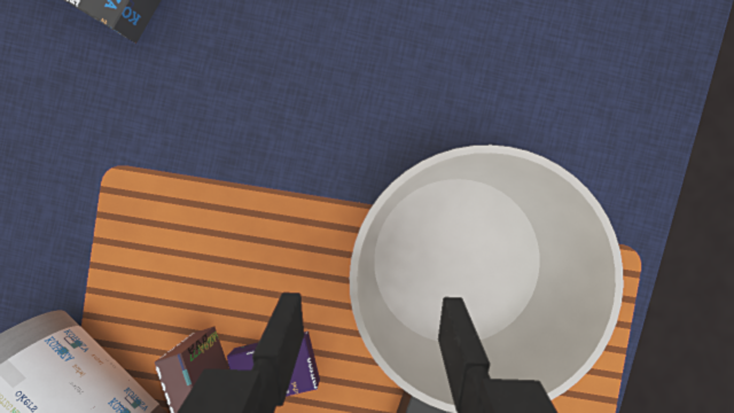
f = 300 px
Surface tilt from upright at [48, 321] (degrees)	1 degree
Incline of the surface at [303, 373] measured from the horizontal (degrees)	0 degrees
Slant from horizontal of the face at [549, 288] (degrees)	70 degrees
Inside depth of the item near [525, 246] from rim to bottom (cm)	5.2 cm
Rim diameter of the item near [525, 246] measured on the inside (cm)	13.5 cm
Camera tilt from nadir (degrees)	1 degree
